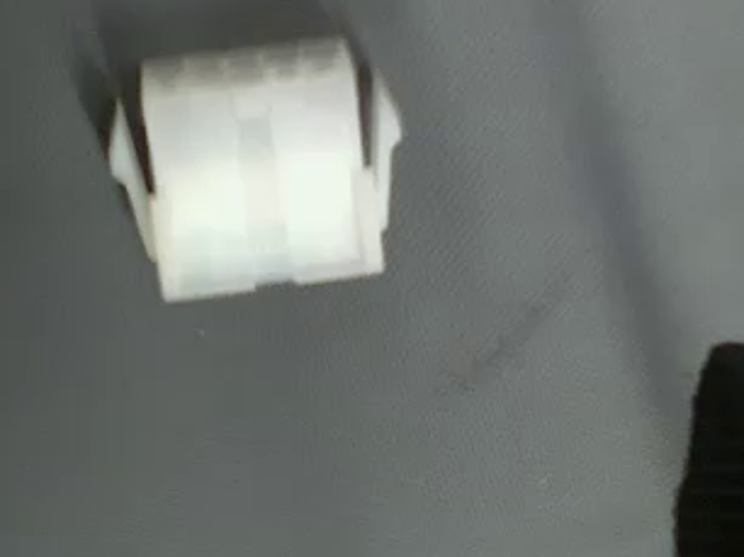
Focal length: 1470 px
the white terminal width, estimated:
3 centimeters
lens-to-white terminal distance:
16 centimeters
